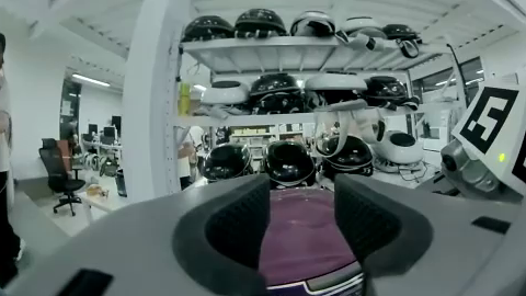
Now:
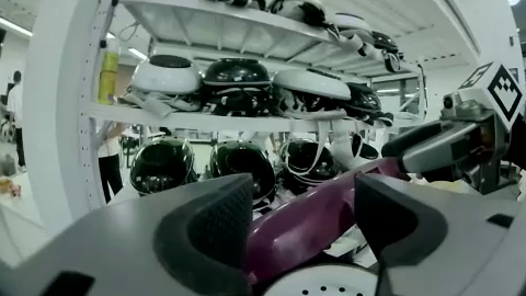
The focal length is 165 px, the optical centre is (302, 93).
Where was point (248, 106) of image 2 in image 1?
[281, 106]
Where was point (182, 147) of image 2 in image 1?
[242, 149]
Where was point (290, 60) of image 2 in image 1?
[322, 68]
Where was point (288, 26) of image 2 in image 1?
[303, 42]
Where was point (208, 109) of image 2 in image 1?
[254, 111]
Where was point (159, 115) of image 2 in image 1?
[221, 118]
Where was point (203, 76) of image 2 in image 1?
[249, 90]
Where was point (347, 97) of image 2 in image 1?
[364, 88]
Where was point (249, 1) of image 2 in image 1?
[269, 32]
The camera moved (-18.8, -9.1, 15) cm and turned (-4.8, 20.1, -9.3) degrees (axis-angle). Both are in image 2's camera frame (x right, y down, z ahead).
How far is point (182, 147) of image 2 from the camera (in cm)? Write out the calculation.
In image 1: (242, 149)
Lens distortion: too large to triangulate
Depth by eye ~ 76.6 cm
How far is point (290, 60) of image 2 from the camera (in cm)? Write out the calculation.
In image 1: (322, 68)
Lens distortion: small
Without the rotation = (322, 68) rotated by (4.8, -20.1, 9.3) degrees = (269, 52)
Shift in x = 269 - 290 = -21 px
Pixels from centre = 269 - 302 = -33 px
Depth = (focal length * move right - pixels from centre * move ahead) / shift = (165 * (-18.8) - (-33) * 15) / (-21) = (-3102 - (-495)) / (-21) = -2607 / (-21) = 124.1 cm
